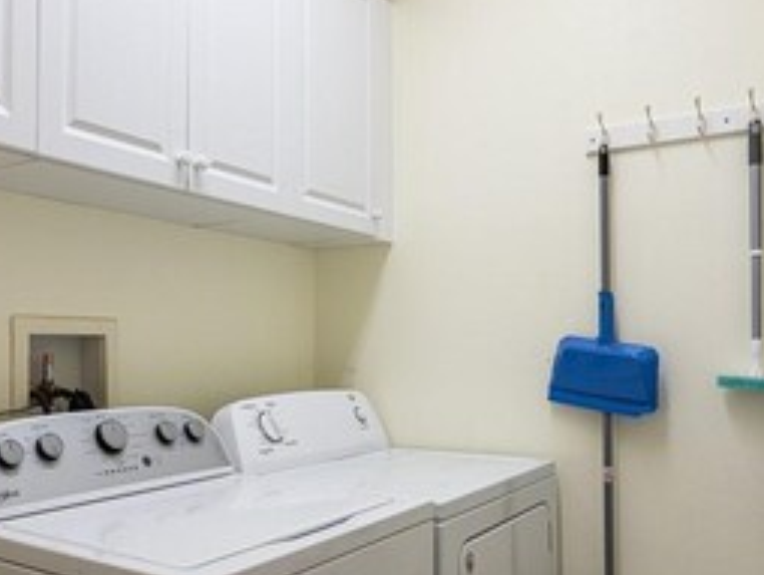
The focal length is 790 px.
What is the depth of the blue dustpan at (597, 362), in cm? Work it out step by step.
Edges: (605, 290), (605, 415)
Physical span ≈ 32.4 cm
Apparent span = 415 − 290 = 125 px
Distance = focal length × physical span / apparent span = 790 × 32.4 / 125 = 204.8 cm
